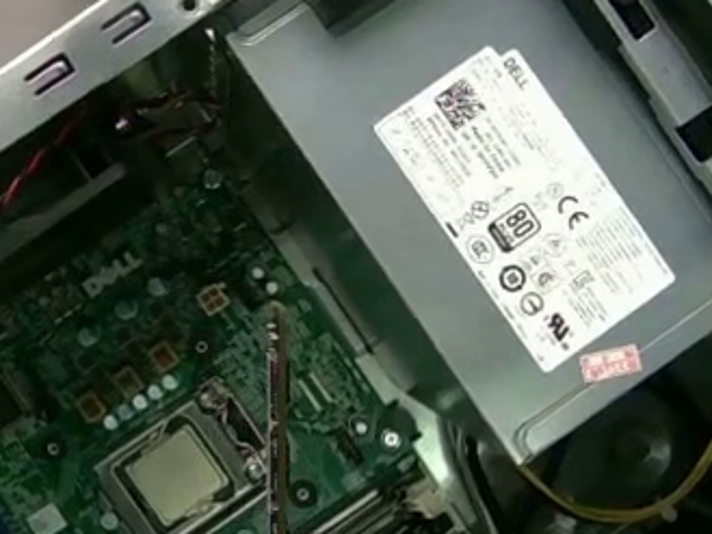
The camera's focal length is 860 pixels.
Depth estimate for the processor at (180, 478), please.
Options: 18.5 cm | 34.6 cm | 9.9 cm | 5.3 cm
34.6 cm

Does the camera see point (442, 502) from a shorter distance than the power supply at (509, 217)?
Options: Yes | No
No

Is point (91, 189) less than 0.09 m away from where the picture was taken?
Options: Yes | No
No

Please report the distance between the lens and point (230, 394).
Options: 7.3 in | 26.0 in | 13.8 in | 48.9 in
13.8 in

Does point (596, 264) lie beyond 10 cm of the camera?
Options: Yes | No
Yes

